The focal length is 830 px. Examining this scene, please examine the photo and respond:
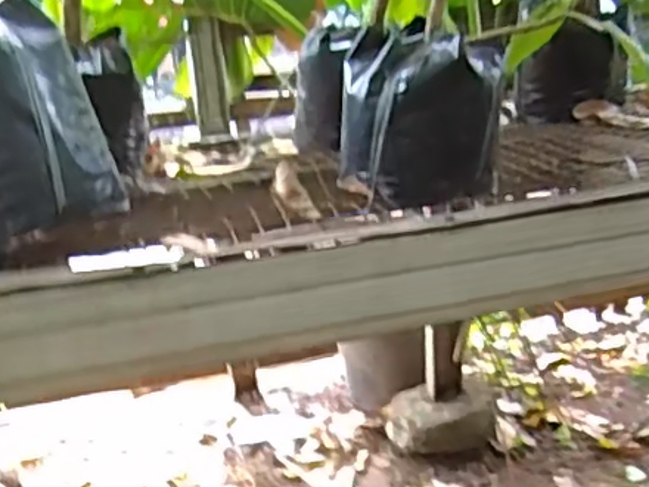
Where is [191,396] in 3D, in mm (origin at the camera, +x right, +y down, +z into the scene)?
(-333, 385, 2058)

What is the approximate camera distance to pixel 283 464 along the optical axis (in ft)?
5.580

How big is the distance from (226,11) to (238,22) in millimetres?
35

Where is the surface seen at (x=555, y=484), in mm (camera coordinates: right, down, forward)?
(440, 460, 1546)

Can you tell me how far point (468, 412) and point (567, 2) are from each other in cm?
105.1

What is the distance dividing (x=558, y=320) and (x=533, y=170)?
1419mm

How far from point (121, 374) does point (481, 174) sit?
15.82 inches

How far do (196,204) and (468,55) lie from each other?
13.37 inches

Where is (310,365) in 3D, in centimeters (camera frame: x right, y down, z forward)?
(-3.4, 30.8, 206.4)

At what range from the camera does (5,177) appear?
0.639 meters

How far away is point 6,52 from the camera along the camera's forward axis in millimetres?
634

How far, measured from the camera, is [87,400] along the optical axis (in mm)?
2100

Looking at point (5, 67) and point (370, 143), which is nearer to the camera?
point (5, 67)

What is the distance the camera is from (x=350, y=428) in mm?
1816

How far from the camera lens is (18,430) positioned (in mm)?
1929

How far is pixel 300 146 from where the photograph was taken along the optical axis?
48.57 inches

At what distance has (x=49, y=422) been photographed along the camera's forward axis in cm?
196.9

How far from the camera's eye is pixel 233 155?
4.213 feet

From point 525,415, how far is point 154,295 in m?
1.352
